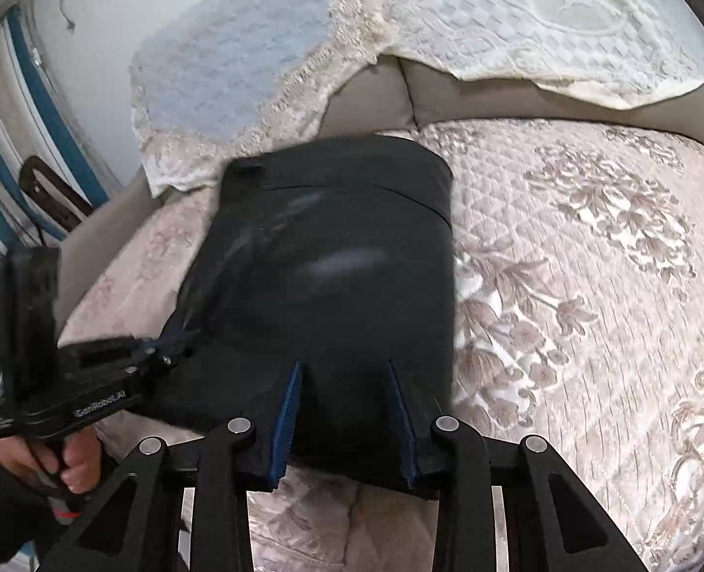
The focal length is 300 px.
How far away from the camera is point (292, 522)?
0.418ft

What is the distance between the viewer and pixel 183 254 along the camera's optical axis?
40.2 centimetres

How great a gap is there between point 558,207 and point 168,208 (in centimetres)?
78.9

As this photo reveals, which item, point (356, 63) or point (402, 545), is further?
point (356, 63)

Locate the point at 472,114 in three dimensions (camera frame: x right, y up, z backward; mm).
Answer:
(213, 302, -435)

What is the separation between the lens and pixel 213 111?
0.51 metres

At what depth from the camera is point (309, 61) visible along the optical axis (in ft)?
1.38

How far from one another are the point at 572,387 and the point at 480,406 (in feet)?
0.18

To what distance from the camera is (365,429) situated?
0.12m

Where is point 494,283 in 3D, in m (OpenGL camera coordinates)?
(0.102, 0.002, -0.198)

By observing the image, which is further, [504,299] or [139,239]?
[139,239]

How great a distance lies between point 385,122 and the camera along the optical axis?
1.677 feet

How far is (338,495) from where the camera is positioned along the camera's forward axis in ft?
0.44

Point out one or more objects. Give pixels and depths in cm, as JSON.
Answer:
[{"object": "quilted sofa cover", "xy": [586, 267], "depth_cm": 17.2}]

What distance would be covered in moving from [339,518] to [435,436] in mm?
103

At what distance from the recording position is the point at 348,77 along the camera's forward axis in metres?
0.43

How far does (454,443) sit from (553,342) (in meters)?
0.12

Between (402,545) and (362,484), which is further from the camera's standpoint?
(362,484)
